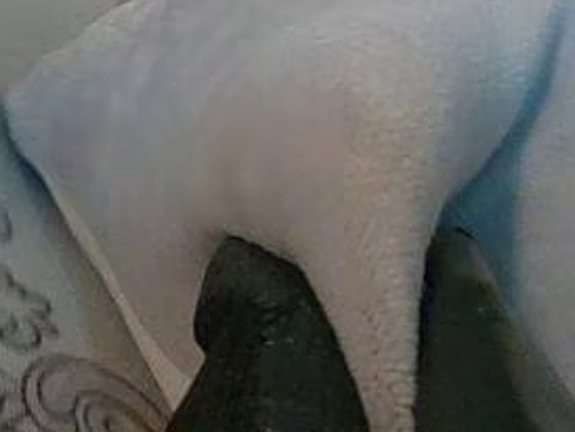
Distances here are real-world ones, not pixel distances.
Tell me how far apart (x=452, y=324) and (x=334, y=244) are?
0.012 m

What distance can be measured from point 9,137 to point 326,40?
0.136 metres

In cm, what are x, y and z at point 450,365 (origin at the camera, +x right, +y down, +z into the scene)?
(1.3, 1.2, 6.7)

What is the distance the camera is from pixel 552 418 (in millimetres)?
64

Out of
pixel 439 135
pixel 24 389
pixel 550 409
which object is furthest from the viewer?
pixel 24 389

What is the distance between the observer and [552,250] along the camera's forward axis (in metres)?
0.099

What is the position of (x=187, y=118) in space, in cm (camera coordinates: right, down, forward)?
(-1.3, -1.2, 11.0)

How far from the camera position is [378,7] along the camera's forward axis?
9.8 centimetres

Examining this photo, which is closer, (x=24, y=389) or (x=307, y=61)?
(x=307, y=61)

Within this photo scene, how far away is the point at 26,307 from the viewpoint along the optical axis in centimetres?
16.4

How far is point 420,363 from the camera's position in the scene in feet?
0.226

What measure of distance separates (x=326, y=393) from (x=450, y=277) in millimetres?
15

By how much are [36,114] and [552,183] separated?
123 millimetres

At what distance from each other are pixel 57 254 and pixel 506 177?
0.360ft

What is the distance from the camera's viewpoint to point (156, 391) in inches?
6.34

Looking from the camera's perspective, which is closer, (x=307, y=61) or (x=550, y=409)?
(x=550, y=409)

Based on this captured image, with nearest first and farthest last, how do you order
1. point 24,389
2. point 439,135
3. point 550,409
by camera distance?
point 550,409
point 439,135
point 24,389

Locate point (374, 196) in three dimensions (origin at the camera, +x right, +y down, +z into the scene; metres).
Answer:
(0.008, -0.002, 0.076)

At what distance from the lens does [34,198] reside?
0.637 feet

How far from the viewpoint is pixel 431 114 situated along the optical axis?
0.281 ft

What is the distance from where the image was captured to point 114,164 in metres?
0.151
